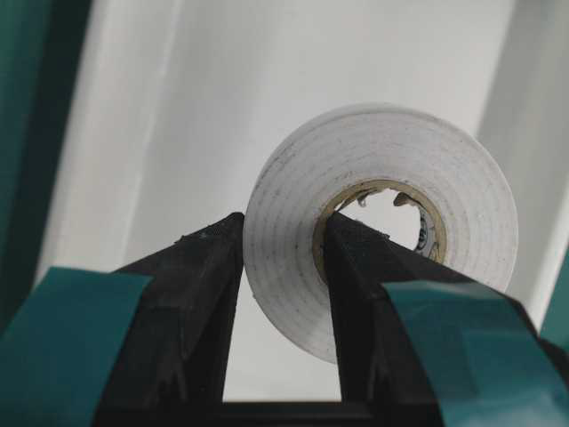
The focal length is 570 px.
Question: So how far away from us is the white tape roll at pixel <284, 258> in this picture? Round it.
Answer: Approximately 15 cm

Question: What's the distance to the surface at <404, 163> from the camera position? Round it.
Answer: Approximately 14 cm

Question: The surface at <273, 213> is how far from the camera? Round it.
Answer: Approximately 14 cm

Question: What's the camera depth reading for the surface at <115, 81>? Round it.
Answer: Approximately 26 cm

